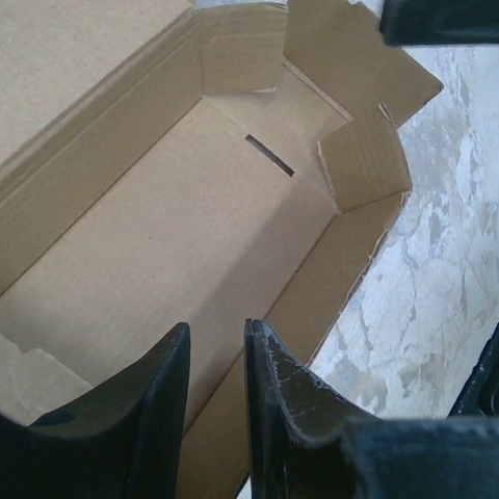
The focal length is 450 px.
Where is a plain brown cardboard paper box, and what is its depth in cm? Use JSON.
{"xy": [213, 241], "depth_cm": 21.9}
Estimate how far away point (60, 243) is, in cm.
18.3
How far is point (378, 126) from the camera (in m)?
0.20
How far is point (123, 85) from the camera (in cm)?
16.3
